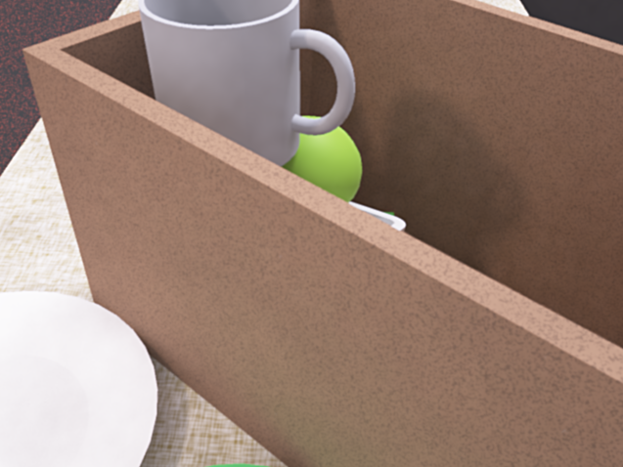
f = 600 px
- I need the actual distance from the point at (516, 123) to the mug located at (241, 69), not the on-screen one.
- 0.222 metres
- Is the point at (48, 362) farther from the camera than the point at (381, 168), or is it the other way around?
- the point at (381, 168)
- How much extra depth does the mug located at (241, 69) have over the point at (592, 389)?
- 0.119 metres
- How long would a straight line from the point at (565, 14) to the point at (445, 262) be?
- 1.446 metres
- Estimate how far from the lens the point at (516, 123) is.
- 0.434 metres
- Estimate the distance that separates the point at (381, 168) and the point at (592, 389).
- 0.363 metres
- In the actual world, the point at (467, 451) is how far from the point at (48, 362)?
- 0.311 metres
